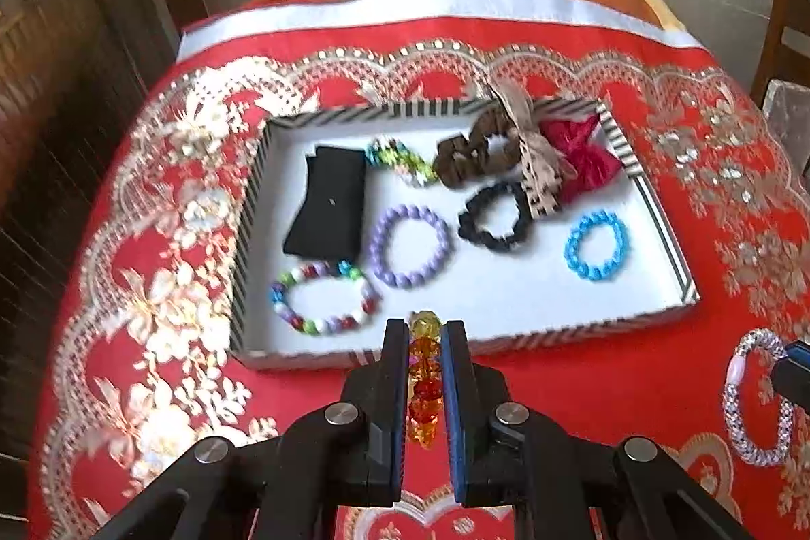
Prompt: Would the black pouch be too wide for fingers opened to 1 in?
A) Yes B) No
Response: A

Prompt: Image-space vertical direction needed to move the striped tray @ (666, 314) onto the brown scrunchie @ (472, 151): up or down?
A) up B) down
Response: A

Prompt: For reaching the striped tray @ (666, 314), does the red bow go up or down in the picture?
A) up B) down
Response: B

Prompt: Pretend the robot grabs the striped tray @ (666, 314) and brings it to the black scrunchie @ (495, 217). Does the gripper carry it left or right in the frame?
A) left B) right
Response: A

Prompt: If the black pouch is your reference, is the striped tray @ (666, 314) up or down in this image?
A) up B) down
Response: B

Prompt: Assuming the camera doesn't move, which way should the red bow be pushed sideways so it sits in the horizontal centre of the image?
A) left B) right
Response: A

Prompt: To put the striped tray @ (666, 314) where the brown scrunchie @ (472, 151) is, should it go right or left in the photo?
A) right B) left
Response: B

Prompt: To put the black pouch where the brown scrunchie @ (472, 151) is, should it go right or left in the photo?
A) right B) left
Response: A

